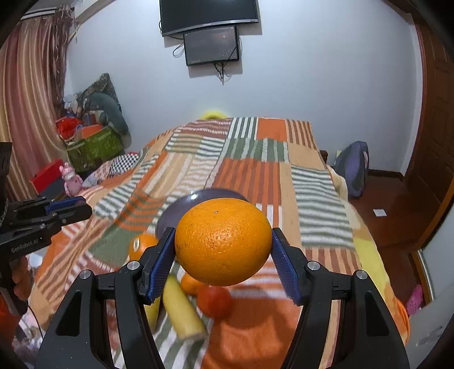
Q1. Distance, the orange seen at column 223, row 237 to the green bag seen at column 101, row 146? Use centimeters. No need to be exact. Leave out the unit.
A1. 167

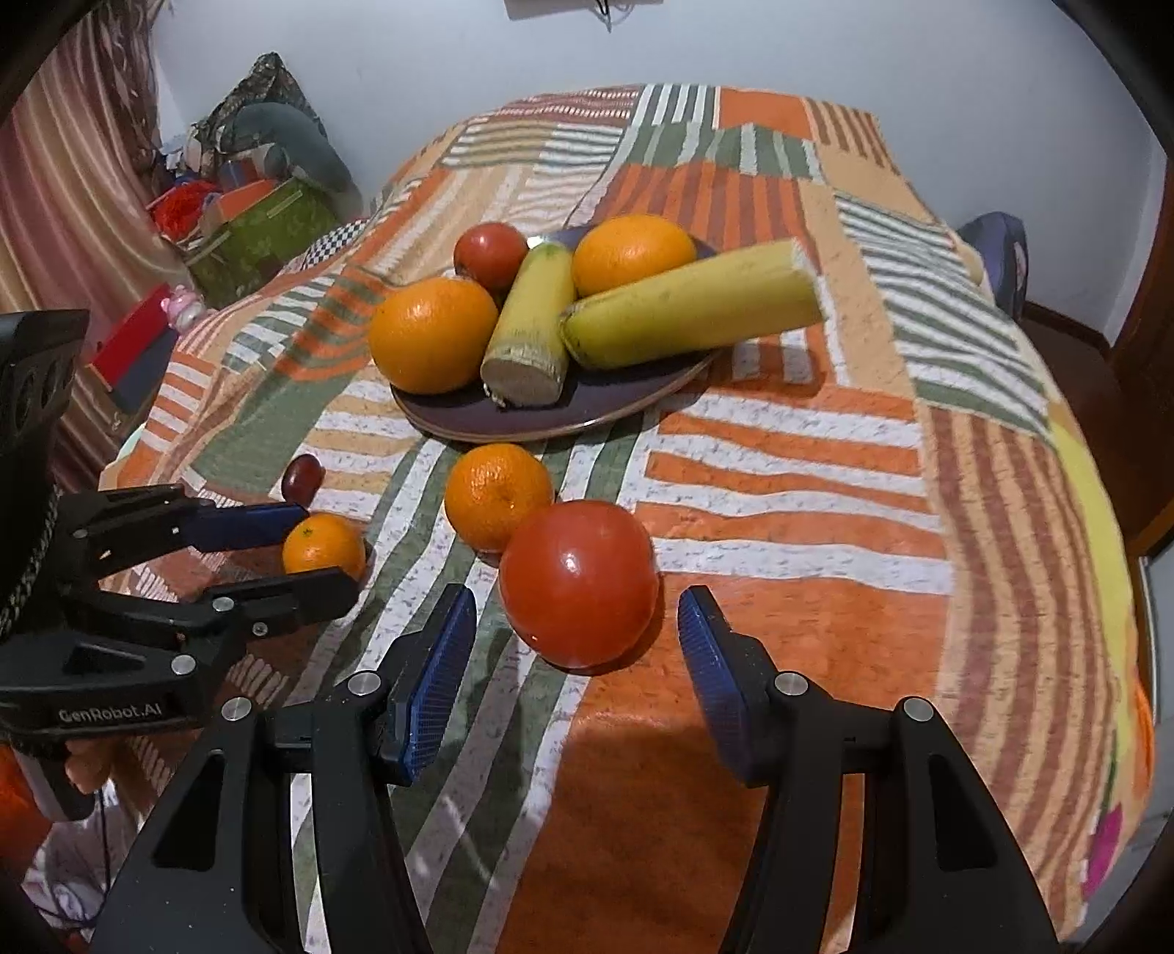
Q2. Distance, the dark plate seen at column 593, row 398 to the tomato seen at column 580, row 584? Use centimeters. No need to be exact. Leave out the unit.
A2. 10

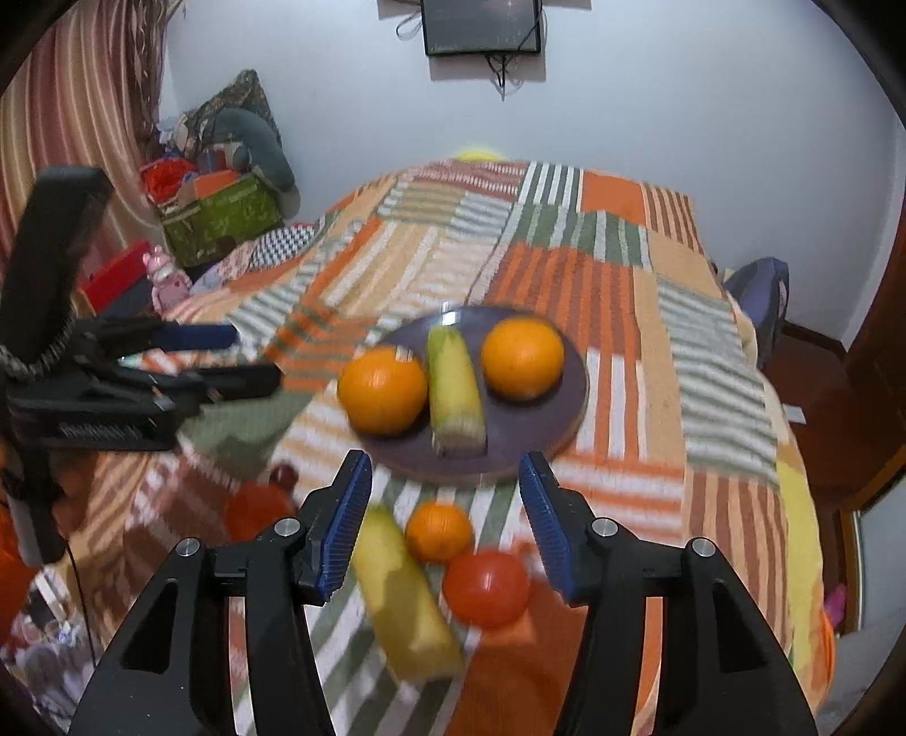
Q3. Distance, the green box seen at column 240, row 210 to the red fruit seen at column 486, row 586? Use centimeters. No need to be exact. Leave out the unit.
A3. 164

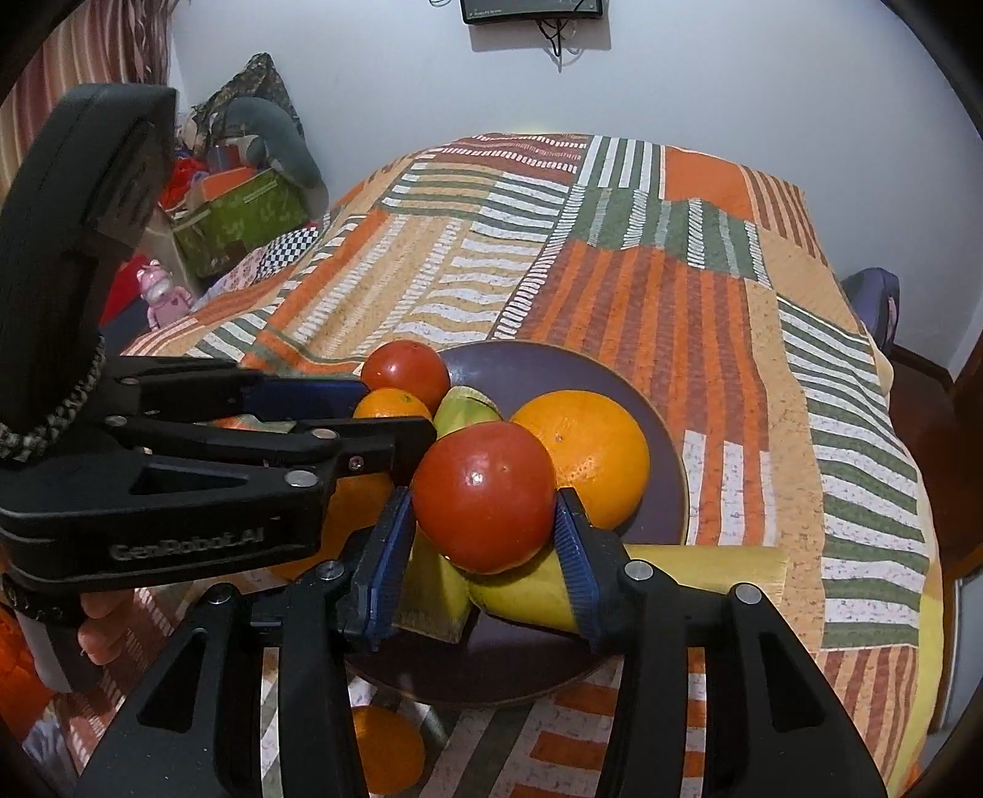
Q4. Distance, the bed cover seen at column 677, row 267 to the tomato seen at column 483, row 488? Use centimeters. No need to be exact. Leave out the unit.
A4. 28

